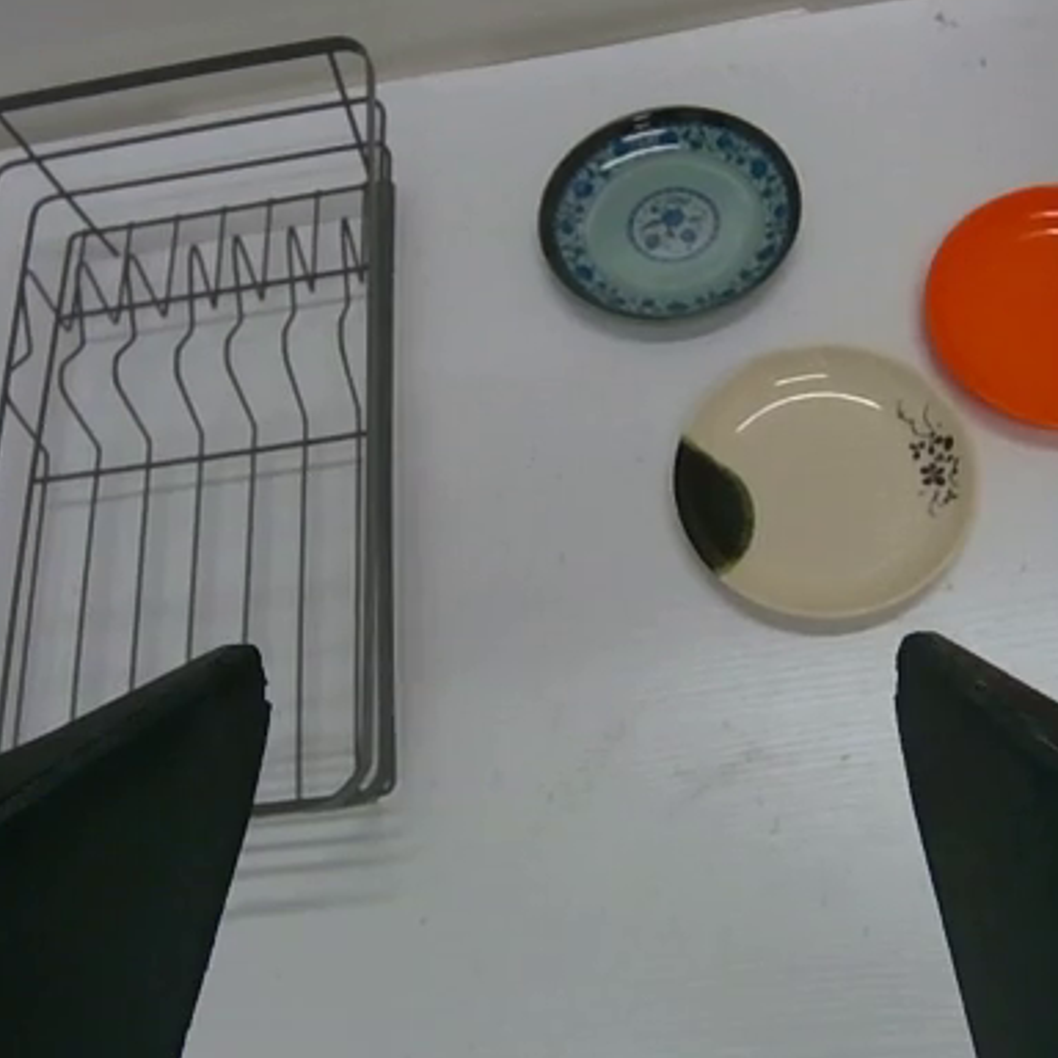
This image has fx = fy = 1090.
In the frame, is the rack seen at (130, 455) to the right or to the left of the teal plate seen at (670, 210)?
1. left
2. right
Answer: 1
The rack seen at (130, 455) is the target. Which way does the cream plate seen at (822, 469) have to move in the image to reach it, right or left?
1. right
2. left
Answer: 2
Looking at the gripper camera image, is the teal plate seen at (670, 210) wider than 80 millimeters?
1. Yes
2. No
Answer: 1
On screen, must the cream plate seen at (822, 469) move down or up to reach the teal plate seen at (670, 210)?
1. down
2. up
Answer: 2
is a 220 millimeters opening between the fingers wide enough for the cream plate seen at (822, 469)?
1. Yes
2. No
Answer: 1
Compared to the rack seen at (130, 455), is the teal plate seen at (670, 210) down or up on screen?
1. up
2. down
Answer: 1
